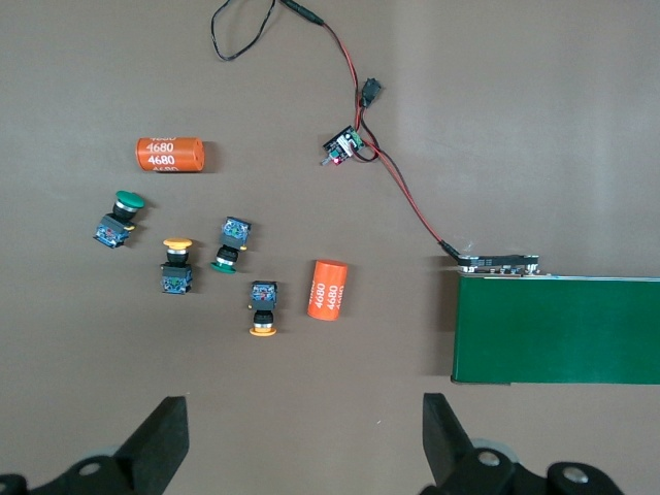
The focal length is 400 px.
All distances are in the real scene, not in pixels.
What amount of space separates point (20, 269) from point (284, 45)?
51.4 centimetres

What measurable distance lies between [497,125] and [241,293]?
45.2cm

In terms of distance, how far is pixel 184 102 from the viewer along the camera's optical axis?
56.8 centimetres

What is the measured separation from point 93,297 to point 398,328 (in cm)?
47.0

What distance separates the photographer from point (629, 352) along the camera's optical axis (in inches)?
21.59

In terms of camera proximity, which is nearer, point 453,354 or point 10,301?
point 453,354

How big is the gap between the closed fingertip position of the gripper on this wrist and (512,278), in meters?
0.45

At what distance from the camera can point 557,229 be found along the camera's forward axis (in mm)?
597

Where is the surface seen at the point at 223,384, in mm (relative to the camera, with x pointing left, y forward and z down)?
(173, 627, 208)

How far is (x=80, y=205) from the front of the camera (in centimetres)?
58.7

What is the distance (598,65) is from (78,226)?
79.1 centimetres

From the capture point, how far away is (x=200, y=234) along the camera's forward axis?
1.958 feet

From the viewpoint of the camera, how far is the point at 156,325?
61.3cm

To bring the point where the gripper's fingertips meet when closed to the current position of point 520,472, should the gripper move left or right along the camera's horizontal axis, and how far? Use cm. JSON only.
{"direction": "right", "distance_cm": 5.9}

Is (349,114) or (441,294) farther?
(441,294)

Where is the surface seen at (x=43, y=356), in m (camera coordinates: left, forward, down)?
(0.450, 0.616, 0.162)

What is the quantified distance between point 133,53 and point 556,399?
824 millimetres

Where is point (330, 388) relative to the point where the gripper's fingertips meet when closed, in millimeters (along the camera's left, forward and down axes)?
(-6, 465, 153)

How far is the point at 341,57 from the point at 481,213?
0.994ft

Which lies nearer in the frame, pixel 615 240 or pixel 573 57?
pixel 573 57

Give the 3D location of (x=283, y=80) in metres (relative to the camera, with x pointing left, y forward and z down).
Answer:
(0.071, 0.565, -0.243)

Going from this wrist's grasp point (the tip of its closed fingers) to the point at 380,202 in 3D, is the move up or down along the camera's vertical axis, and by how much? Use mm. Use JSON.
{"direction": "up", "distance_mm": 135}

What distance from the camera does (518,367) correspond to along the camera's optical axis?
0.55m

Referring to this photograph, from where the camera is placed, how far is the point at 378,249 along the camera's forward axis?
23.65 inches

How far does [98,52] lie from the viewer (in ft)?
1.82
